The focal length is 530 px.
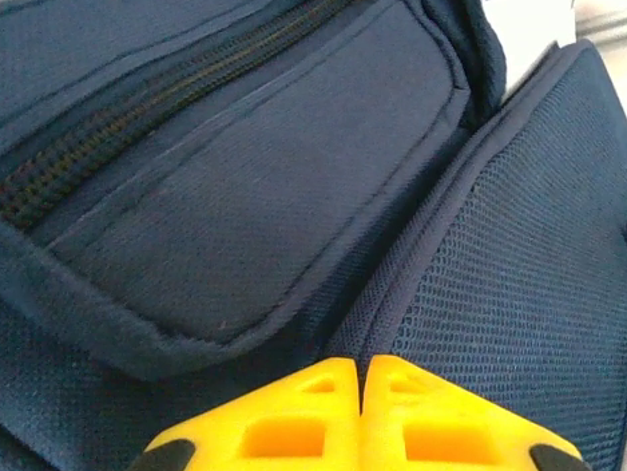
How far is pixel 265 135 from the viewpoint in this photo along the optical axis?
110mm

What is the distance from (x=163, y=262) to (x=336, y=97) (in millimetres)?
58

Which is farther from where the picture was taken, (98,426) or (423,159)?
(423,159)

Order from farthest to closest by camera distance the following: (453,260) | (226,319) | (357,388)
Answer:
1. (453,260)
2. (226,319)
3. (357,388)

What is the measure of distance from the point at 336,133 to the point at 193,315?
0.177 feet

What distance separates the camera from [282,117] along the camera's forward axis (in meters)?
0.11

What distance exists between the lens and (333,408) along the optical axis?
0.237 ft

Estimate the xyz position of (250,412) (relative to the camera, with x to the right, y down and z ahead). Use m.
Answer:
(-0.008, 0.024, 0.072)

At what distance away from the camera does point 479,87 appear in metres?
0.16

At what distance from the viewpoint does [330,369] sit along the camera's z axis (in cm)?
8.4

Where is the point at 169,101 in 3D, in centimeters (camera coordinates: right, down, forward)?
(-2.7, -2.5, 9.9)

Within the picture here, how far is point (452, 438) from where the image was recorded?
7.0 centimetres

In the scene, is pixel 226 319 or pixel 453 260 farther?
pixel 453 260

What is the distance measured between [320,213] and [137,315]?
0.04 metres

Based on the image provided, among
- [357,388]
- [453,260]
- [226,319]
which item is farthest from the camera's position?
[453,260]

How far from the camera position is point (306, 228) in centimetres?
11.3

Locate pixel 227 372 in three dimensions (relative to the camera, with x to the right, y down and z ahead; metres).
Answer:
(-0.016, 0.026, 0.102)

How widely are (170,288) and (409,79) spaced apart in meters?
0.09

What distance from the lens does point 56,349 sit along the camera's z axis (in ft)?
0.28

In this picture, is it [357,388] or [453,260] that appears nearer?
[357,388]

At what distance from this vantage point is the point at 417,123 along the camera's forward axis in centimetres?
14.2
